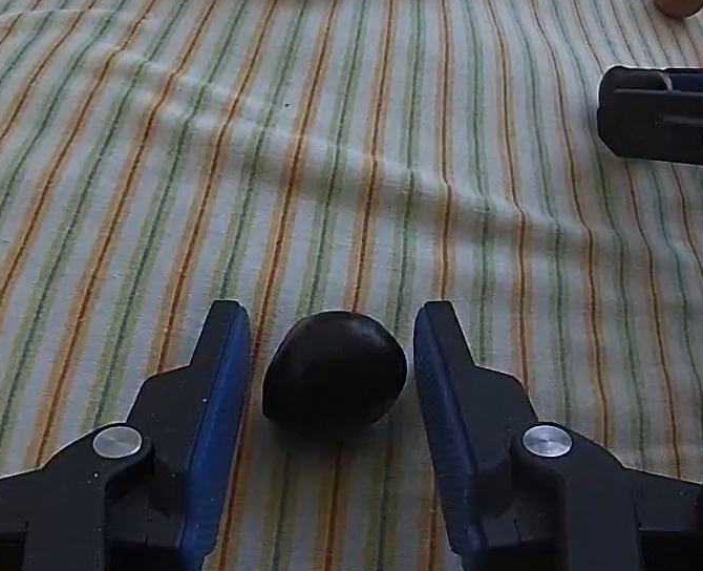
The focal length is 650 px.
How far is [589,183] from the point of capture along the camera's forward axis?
168mm

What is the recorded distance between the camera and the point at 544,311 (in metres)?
0.143

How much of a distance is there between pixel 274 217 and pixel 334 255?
0.053 ft

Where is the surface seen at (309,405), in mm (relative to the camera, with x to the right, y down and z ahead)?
(-7, 21, 111)

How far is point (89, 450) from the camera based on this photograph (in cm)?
7.9

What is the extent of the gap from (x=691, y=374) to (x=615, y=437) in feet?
0.097

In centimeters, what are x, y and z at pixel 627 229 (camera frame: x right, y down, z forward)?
(7.4, -1.3, 16.2)

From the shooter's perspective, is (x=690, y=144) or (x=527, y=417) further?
(x=690, y=144)

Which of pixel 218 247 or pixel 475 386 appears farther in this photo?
pixel 218 247

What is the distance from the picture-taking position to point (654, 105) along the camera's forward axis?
6.26 inches

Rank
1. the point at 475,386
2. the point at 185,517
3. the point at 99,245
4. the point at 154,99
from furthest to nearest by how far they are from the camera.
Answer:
the point at 154,99 > the point at 99,245 > the point at 475,386 > the point at 185,517

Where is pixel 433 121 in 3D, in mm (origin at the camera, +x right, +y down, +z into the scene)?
(23, -44, 171)

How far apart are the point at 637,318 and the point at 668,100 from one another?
0.060 meters

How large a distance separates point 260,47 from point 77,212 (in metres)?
0.075

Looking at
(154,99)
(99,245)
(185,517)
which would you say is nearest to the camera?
(185,517)

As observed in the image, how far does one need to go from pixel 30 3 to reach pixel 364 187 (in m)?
0.120

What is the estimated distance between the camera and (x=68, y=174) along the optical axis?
0.138m

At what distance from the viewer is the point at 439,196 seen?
0.151 metres

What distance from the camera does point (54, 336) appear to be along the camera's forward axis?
119 mm

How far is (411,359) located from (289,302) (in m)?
0.028

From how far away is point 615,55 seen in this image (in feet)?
0.682

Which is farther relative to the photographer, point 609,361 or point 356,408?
point 609,361

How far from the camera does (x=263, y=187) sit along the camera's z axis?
0.147 meters
